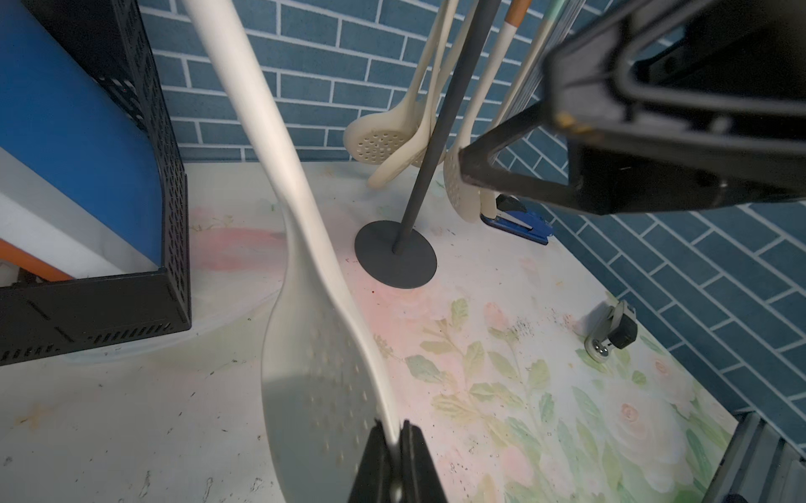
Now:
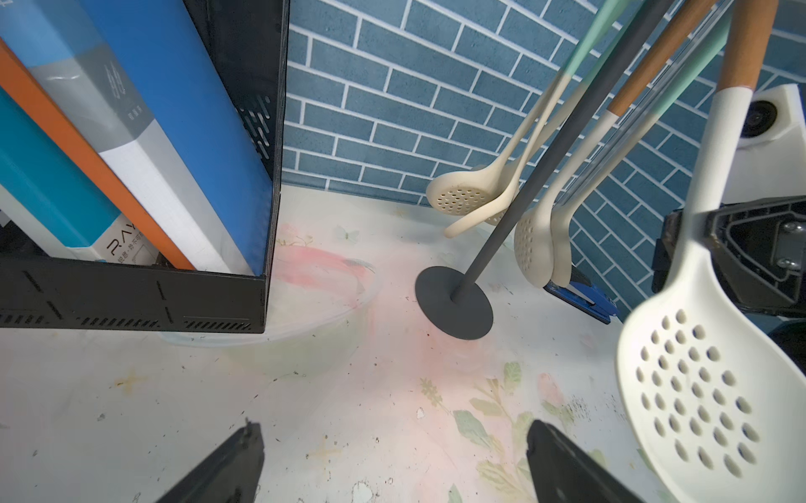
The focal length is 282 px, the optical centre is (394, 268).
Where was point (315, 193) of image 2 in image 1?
[229, 166]
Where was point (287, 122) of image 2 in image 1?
[169, 87]
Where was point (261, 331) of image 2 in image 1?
[187, 327]
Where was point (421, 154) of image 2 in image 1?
[340, 103]
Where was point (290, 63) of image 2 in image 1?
[147, 10]
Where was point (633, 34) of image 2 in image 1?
out of view
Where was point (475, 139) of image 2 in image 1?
[394, 78]
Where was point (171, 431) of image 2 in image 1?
[98, 452]
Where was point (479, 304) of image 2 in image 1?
[421, 251]
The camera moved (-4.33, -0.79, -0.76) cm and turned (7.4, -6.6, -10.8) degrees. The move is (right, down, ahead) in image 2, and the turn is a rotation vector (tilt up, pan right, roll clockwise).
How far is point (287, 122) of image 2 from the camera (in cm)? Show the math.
In image 1: (169, 87)
Lens distortion: small, but non-square pixels can throw off triangulation
Estimated depth ≈ 47.2 cm
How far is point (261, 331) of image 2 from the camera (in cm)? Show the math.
In image 1: (187, 327)
Lens distortion: small
Without the rotation = (187, 327) rotated by (-7.4, 6.6, 10.8) degrees = (219, 324)
Disparity in x = 219 − 261 = -42 px
Pixels from centre = 219 − 394 = -175 px
Depth = (focal length × move right − pixels from centre × move ahead) / disparity = (282 × (-4.33) − (-175) × (-0.76)) / (-42) = (-1221.06 − 133) / (-42) = -1354.06 / (-42) = 32.2 cm
